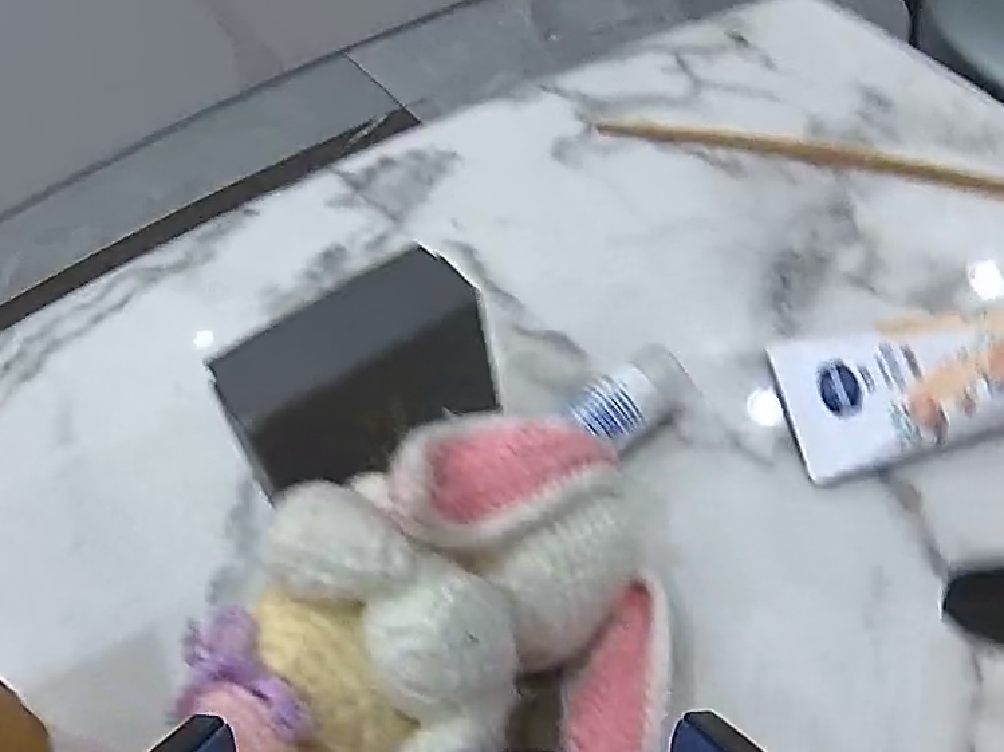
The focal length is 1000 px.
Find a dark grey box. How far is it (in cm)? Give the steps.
Position in the image: (361, 378)
Edge pixels: (239, 443), (481, 312)
Size in the image = sqrt((481 - 239)^2 + (443 - 312)^2) = 275 px
Real size: about 7.4 cm
Distance = focal length * real size / size in the image = 1000 * 7.4 / 275 = 26.9 cm
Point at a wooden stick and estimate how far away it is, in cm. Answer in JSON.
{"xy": [830, 150], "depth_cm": 38.7}
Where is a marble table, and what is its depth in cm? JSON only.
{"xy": [26, 459], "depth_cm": 36.2}
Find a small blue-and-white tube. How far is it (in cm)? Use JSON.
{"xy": [622, 398], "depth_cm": 30.6}
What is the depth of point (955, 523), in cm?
28.3
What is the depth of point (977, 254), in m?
0.347
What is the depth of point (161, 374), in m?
0.375
